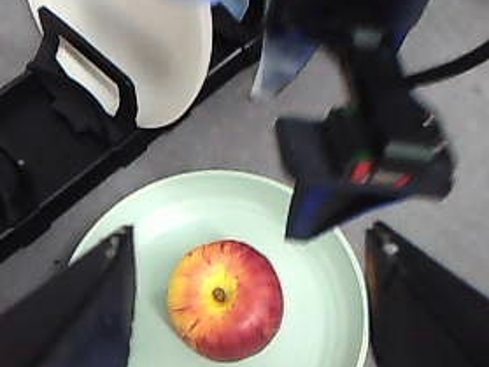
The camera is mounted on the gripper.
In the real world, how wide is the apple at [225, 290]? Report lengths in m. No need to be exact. 0.07 m
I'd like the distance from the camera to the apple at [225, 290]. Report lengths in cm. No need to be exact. 46 cm
